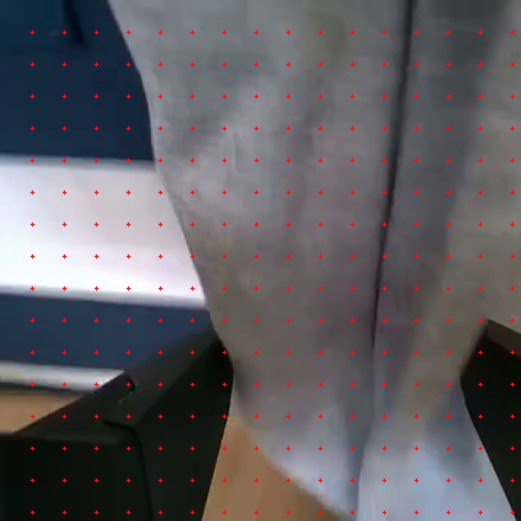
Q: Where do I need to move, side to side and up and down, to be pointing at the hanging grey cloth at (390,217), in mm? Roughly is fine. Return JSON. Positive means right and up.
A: {"right_mm": 8, "up_mm": 29}
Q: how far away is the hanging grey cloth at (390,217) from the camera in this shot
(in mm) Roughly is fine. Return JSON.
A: {"value_mm": 101}
